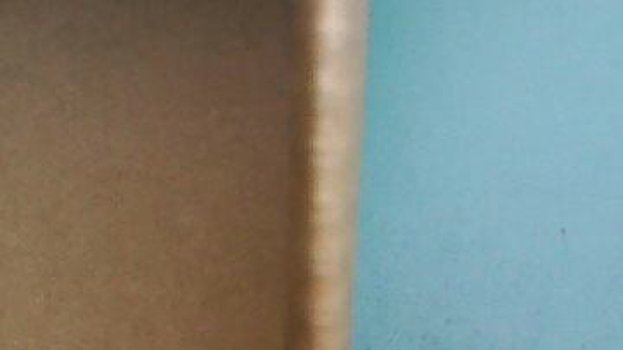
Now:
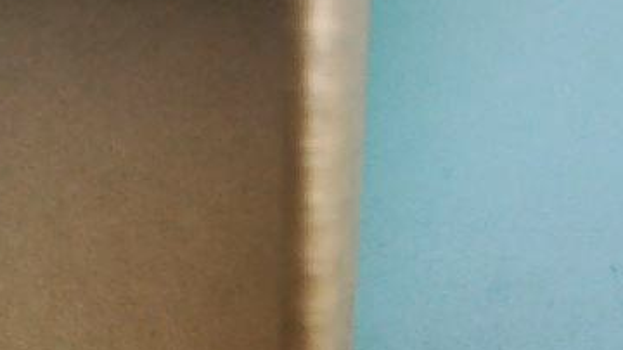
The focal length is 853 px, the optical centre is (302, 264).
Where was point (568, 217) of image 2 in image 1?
[522, 179]
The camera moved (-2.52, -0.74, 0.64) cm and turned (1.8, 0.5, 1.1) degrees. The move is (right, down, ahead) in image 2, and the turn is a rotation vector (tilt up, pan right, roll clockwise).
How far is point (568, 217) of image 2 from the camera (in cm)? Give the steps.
Same point in image 1: (522, 179)
Lens distortion: small
Without the rotation = (522, 179) rotated by (-1.8, -0.5, -1.1) degrees = (512, 202)
Parallax in x = 512 - 568 = -56 px
Pixels from centre = 512 - 302 = 210 px
Depth = (focal length × move right - pixels from centre × move ahead) / parallax = (853 × (-2.52) - 210 × 0.64) / (-56) = (-2149.56 - 134.4) / (-56) = -2283.96 / (-56) = 40.8 cm
